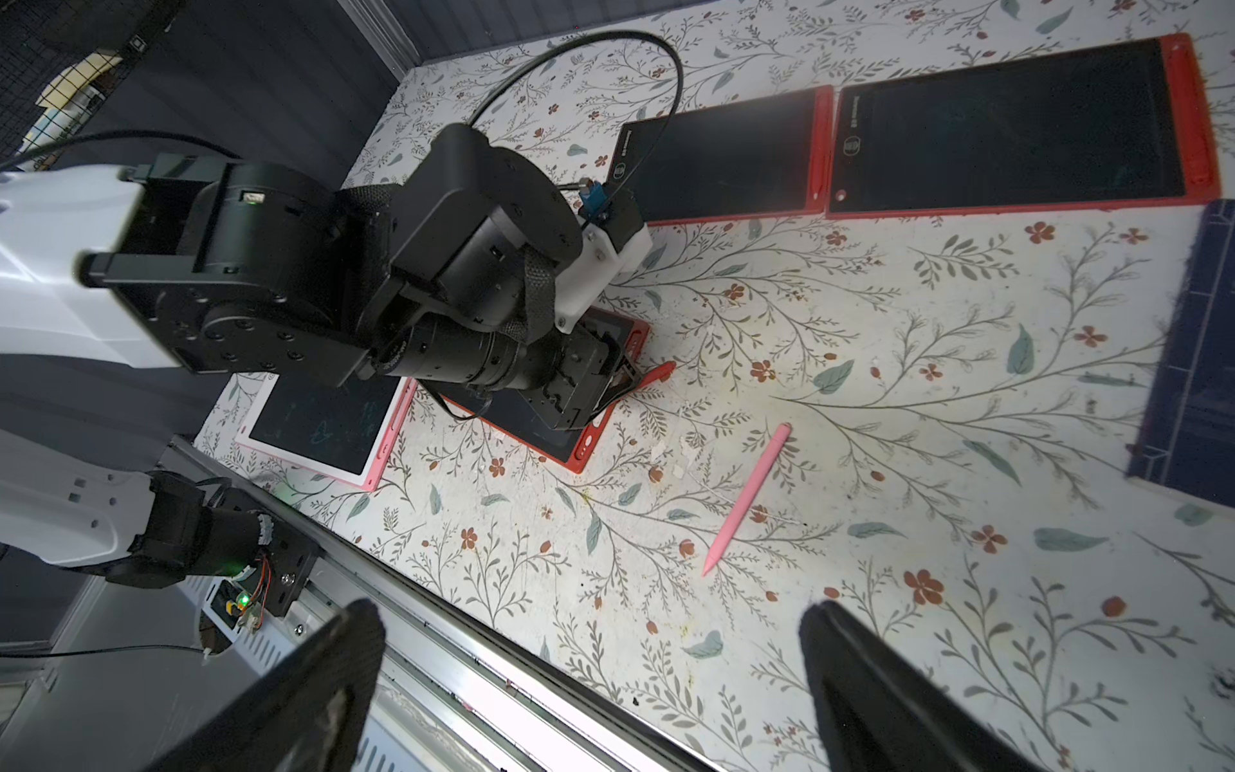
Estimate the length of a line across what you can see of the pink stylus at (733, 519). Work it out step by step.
Actual size ≈ 12.1 cm
Opposite edges: (703, 574), (788, 423)
Size in pixels = √((788 - 703)² + (574 - 423)²) = 173 px
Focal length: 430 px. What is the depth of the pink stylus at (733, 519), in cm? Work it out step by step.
Depth = focal length · actual size / size in pixels = 430 · 12.1 / 173 = 30.1 cm
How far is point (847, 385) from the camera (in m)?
0.318
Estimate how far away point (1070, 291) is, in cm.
28.5
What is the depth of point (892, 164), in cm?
36.1
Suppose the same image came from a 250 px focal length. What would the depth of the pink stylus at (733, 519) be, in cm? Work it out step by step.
Depth = focal length · actual size / size in pixels = 250 · 12.1 / 173 = 17.5 cm
